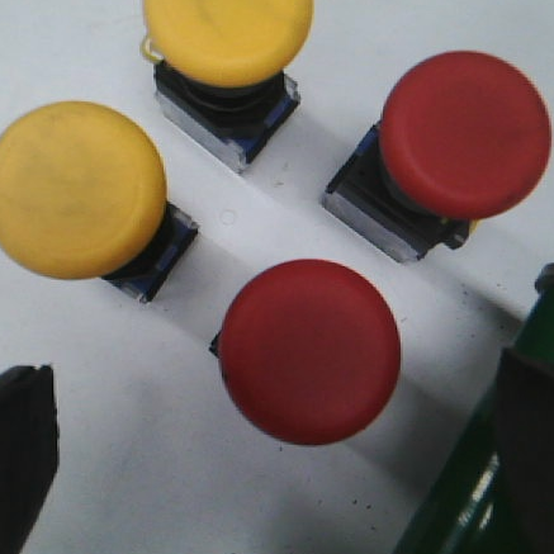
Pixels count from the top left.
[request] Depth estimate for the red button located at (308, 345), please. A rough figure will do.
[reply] The red button located at (308, 345) sits 13 cm from the camera.
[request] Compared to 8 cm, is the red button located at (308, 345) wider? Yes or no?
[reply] no
